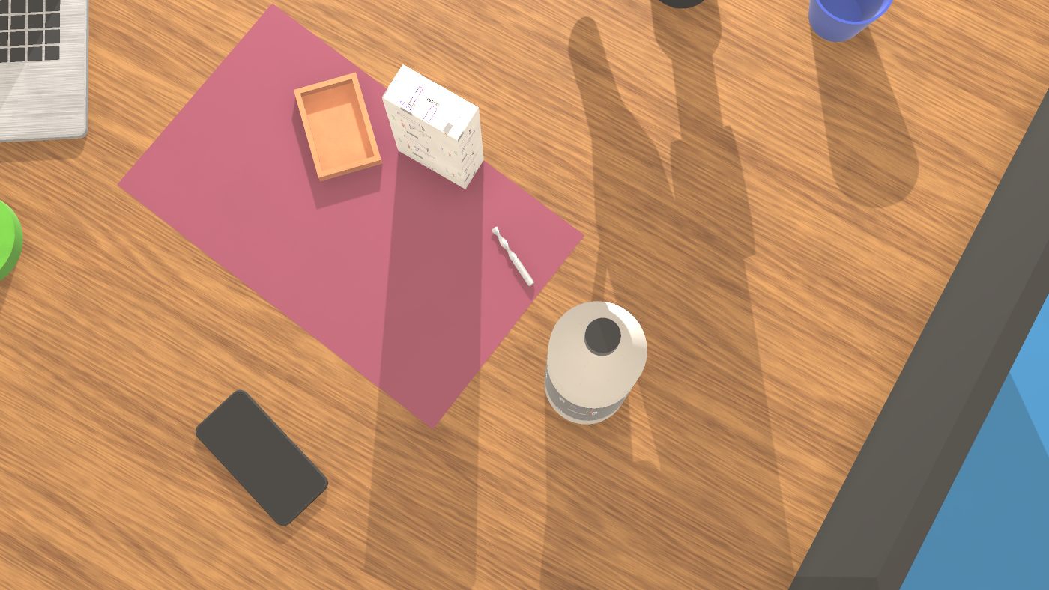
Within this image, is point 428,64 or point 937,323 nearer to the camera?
point 937,323

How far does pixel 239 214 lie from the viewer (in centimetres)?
146.1

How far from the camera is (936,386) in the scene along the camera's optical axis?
1235mm

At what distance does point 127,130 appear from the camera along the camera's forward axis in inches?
58.26

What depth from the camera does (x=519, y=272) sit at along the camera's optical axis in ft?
4.740

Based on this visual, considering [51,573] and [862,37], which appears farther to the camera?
[862,37]

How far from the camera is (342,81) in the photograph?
1.475 metres

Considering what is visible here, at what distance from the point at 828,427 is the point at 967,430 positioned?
324 millimetres

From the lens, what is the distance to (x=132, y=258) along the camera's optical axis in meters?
1.452

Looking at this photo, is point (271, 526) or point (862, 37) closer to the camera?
point (271, 526)

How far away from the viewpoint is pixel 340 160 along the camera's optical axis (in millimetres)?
1470

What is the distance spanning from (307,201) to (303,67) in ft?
0.505

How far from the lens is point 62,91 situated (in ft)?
4.841

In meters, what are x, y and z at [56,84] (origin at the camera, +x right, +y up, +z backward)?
(-0.513, 0.231, -1.477)

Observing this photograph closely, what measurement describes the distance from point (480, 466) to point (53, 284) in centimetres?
49.9

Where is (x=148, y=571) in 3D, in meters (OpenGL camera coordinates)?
(-0.388, -0.286, -1.389)

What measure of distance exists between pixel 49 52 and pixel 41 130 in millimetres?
89
